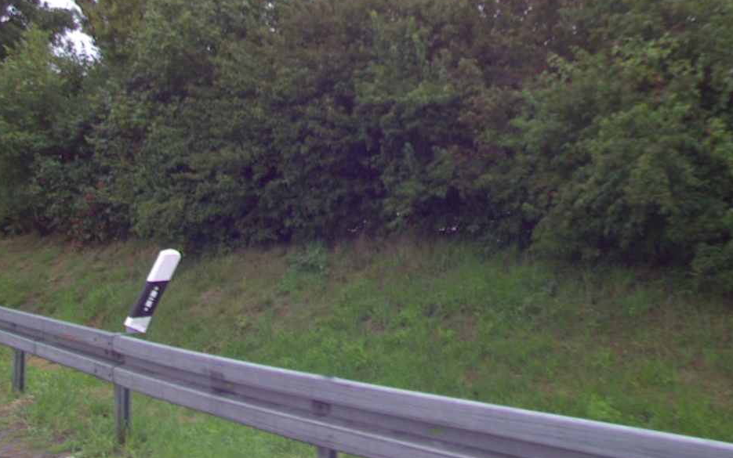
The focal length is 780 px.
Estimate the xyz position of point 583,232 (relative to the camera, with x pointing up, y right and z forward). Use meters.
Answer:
(-0.02, 1.99, 7.32)

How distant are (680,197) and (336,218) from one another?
4943mm

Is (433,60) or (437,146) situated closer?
(433,60)

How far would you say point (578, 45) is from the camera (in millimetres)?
8116

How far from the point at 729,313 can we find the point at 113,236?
36.5 ft

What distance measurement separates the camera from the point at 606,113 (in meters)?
7.30

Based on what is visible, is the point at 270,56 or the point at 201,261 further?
the point at 201,261

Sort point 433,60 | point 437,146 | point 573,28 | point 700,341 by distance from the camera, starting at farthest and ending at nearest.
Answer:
point 437,146 → point 433,60 → point 573,28 → point 700,341

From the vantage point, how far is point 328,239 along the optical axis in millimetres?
10552

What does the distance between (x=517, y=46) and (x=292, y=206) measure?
3.82m

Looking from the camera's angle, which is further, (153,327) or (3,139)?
(3,139)

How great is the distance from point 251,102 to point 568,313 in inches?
216

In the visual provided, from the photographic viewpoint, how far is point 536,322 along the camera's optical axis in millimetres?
6990

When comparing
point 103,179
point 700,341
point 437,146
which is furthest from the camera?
point 103,179

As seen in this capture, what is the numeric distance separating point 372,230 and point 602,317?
3850mm

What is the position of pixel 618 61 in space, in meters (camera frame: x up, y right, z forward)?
(1.46, 2.24, 7.09)

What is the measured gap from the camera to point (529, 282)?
24.8ft

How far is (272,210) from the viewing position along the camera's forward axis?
1091 cm

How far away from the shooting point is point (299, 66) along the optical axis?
10.5m

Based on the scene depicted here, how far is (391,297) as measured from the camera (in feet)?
27.3

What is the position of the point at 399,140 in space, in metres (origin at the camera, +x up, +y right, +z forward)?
(0.98, 0.37, 8.95)

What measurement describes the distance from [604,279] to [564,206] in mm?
737

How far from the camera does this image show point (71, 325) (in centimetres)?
1104
